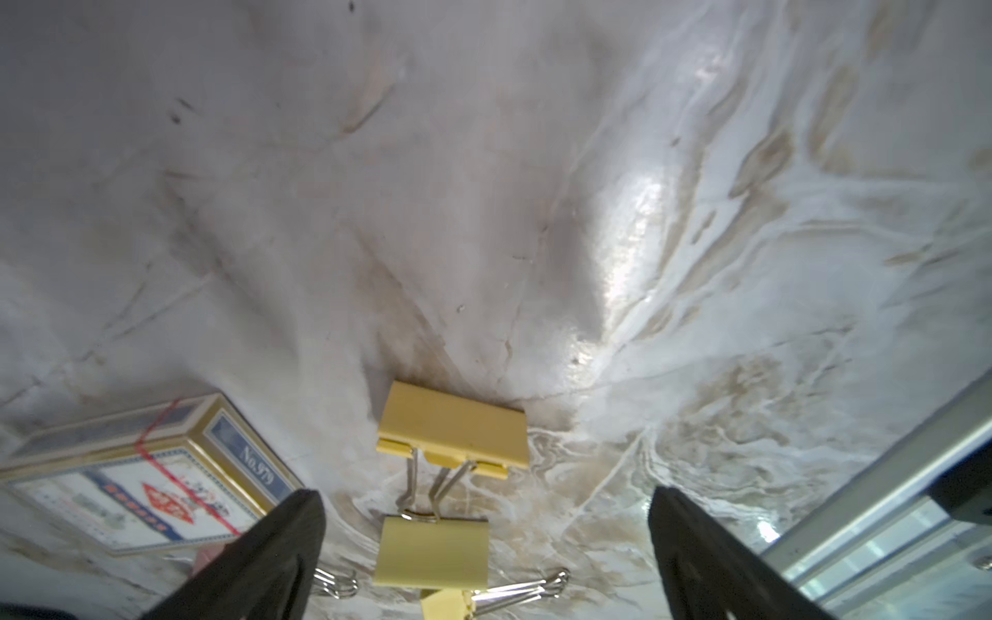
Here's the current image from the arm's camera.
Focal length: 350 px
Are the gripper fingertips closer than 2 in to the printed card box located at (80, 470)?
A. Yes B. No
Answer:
B
